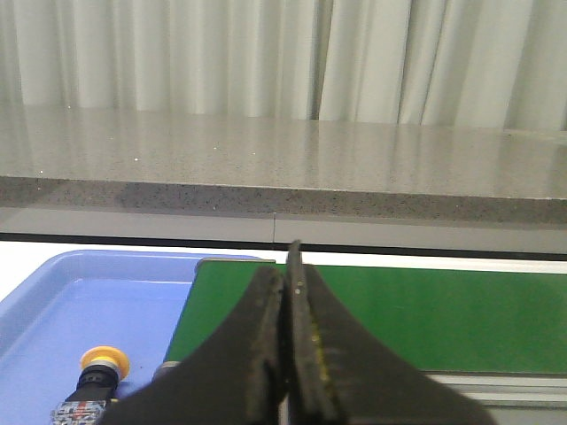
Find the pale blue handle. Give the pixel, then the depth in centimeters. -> I don't see the pale blue handle anywhere in the frame.
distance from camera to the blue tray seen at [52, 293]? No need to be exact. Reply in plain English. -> About 48 cm from the camera.
